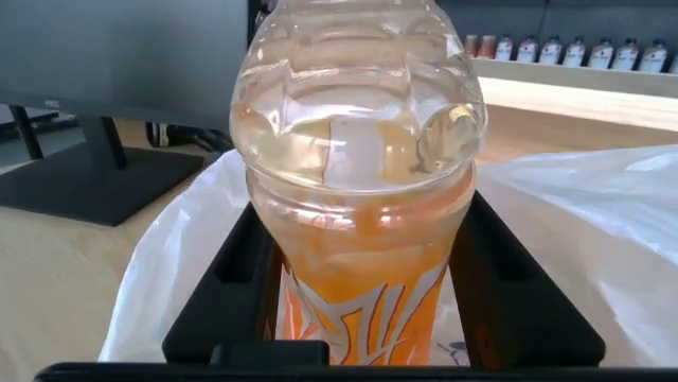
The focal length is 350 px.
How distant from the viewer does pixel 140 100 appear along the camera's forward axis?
39.0 centimetres

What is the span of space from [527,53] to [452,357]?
5.330ft

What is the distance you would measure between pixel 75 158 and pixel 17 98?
0.338 ft

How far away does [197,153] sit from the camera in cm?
55.1

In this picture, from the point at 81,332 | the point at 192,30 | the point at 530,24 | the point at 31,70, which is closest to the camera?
the point at 81,332

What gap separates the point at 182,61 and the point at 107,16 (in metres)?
0.113

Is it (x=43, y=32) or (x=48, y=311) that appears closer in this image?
(x=48, y=311)

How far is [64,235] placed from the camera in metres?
0.369

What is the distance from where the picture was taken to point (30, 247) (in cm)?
35.1

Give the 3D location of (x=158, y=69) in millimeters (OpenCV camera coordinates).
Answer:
(-189, -129, 369)

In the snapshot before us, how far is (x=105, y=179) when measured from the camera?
18.21 inches

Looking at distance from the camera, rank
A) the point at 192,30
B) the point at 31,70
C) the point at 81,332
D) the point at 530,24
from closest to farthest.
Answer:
1. the point at 81,332
2. the point at 192,30
3. the point at 31,70
4. the point at 530,24

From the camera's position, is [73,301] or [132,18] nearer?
[73,301]

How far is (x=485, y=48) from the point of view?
156.3cm

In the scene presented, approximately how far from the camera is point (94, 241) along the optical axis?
35.8 cm

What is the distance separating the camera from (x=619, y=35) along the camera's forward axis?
148.3cm

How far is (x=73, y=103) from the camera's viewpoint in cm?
42.9

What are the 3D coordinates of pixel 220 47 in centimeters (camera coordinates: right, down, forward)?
(-11.2, -13.9, 33.6)

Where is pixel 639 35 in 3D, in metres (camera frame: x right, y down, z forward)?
(1.276, -0.651, 1.451)

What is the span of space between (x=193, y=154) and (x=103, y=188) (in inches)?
5.44

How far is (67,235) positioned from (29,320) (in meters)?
0.125

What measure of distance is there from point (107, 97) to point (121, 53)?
2.23 inches

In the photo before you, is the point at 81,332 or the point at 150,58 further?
the point at 150,58
